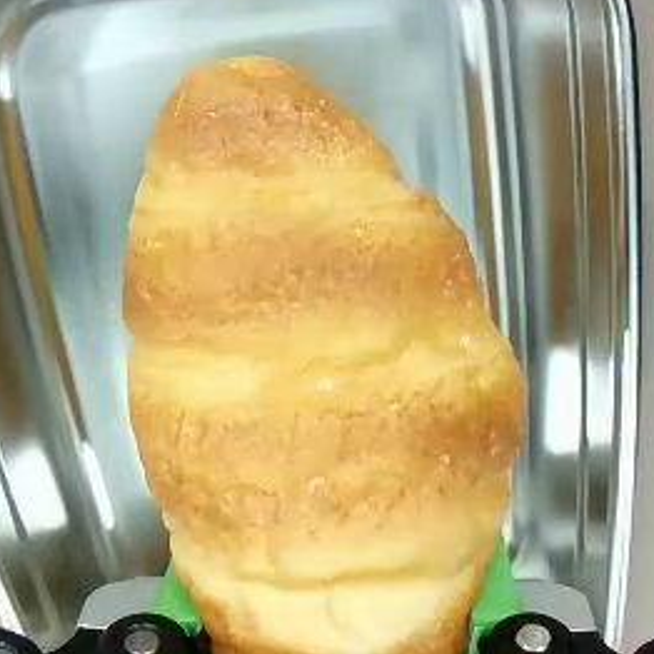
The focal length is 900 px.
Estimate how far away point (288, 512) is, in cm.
9.9
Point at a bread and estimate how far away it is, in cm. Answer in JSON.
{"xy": [325, 380], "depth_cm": 10.1}
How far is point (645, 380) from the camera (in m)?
0.22
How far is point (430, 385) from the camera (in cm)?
10.3
